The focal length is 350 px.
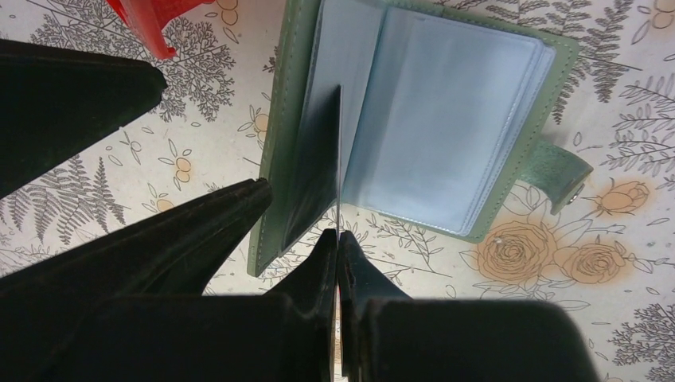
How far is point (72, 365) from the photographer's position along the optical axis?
0.099ft

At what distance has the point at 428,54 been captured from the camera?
0.150 m

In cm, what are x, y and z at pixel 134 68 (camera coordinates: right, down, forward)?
(-5.4, -3.3, 8.8)

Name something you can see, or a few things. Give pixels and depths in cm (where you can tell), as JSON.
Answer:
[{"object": "card holder", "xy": [445, 119], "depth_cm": 16.0}, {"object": "credit card", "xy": [315, 174]}]

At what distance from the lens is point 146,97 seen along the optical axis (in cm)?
9.7

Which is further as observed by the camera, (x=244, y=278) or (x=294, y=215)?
(x=244, y=278)

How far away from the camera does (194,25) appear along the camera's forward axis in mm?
168

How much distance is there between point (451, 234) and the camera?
19.1cm

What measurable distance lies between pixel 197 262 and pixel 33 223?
0.268 metres

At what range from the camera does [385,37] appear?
0.483 feet

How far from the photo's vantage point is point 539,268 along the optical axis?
190mm

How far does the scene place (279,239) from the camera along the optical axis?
0.426 ft

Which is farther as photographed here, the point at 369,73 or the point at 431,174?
the point at 431,174

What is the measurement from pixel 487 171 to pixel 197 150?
159mm

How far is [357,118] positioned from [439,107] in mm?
38

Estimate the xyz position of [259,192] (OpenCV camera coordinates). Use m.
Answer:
(-0.020, -0.001, 0.083)

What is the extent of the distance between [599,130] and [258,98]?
0.163 meters

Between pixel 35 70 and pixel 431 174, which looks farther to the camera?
pixel 431 174
